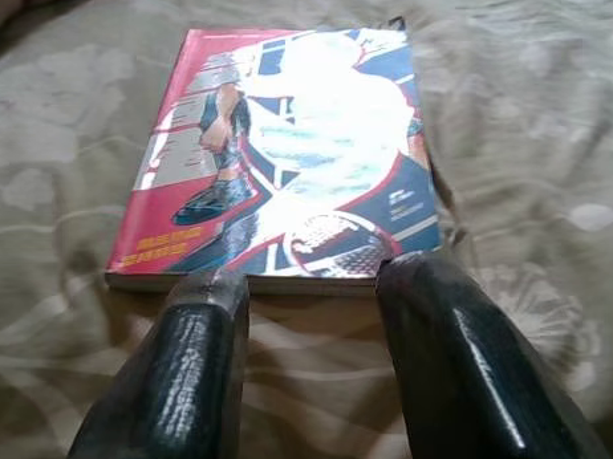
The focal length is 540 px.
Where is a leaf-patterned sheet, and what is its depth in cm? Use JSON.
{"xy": [576, 74], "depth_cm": 33.5}
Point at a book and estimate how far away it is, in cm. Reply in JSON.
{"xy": [284, 175], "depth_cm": 27.1}
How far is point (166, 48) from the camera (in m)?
0.361
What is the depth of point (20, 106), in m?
0.322
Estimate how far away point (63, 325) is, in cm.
23.9
